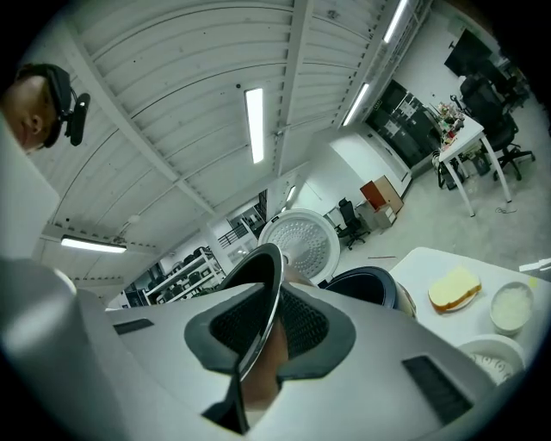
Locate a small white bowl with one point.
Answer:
(514, 307)

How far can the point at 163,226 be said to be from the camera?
7.881 feet

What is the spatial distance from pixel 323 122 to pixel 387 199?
2.45 meters

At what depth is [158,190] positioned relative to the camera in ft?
5.53

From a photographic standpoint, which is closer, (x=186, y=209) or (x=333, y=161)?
(x=186, y=209)

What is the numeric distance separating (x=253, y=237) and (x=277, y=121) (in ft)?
13.26

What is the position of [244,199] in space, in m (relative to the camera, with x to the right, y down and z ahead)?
(-0.781, -0.484, 3.357)

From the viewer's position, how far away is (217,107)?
4.176 feet

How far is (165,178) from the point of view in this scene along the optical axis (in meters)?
1.62

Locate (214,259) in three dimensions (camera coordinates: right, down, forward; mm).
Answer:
(-1399, 998, 2856)

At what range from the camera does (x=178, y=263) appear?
2.54 meters

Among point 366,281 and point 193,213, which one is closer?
point 366,281

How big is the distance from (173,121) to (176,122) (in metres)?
0.05

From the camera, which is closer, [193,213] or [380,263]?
[380,263]

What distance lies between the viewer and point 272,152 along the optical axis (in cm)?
284.2

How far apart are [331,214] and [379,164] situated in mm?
2037

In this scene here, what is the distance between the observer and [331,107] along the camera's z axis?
2.42m

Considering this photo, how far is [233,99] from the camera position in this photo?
1.30 meters
